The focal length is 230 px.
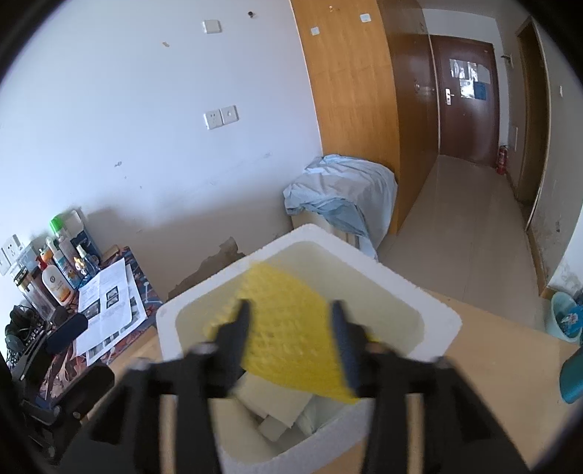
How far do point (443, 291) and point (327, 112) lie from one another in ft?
4.508

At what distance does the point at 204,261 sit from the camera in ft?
3.638

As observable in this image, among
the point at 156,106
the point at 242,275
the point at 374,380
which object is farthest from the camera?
the point at 156,106

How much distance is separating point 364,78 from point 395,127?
14.07 inches

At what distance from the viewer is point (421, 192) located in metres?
2.039

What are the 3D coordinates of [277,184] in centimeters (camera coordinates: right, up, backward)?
(-8.4, 32.1, -135.5)

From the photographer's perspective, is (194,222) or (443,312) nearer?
(443,312)

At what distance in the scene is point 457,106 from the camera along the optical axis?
2282 millimetres

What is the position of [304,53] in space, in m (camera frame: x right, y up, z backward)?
(0.088, 1.258, -1.171)

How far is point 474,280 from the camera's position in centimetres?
107.8

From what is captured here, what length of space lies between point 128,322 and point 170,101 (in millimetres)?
867

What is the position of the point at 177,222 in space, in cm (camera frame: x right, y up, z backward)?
(-52.3, 7.3, -94.2)

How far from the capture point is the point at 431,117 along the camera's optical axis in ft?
6.808

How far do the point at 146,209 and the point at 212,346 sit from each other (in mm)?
952

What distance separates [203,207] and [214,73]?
0.681 m

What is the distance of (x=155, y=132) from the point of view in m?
0.744

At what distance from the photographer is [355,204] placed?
109.3 cm

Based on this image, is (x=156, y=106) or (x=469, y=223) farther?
(x=469, y=223)

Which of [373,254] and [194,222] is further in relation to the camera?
[373,254]

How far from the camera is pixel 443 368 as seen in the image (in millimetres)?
58

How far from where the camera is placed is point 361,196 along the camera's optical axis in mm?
1139

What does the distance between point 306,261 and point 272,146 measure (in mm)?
1163

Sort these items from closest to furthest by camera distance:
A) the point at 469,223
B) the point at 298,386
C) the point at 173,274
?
the point at 298,386 < the point at 173,274 < the point at 469,223
